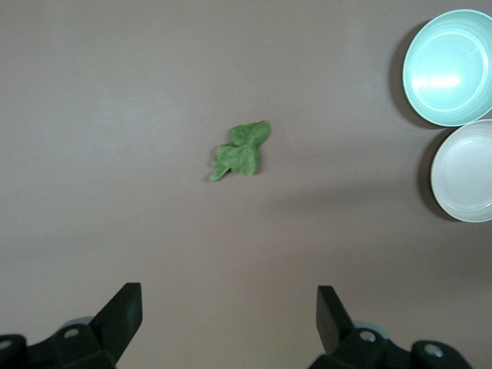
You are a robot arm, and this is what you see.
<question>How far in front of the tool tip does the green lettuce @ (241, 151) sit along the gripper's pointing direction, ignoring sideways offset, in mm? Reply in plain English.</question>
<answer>Depth-wise, along the approach, the green lettuce @ (241, 151) lies in front of the fingers by 370 millimetres.</answer>
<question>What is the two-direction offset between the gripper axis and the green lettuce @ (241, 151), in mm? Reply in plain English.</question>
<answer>The sideways and vertical offset from the gripper's axis to the green lettuce @ (241, 151) is 3 millimetres to the left and 95 millimetres up.</answer>
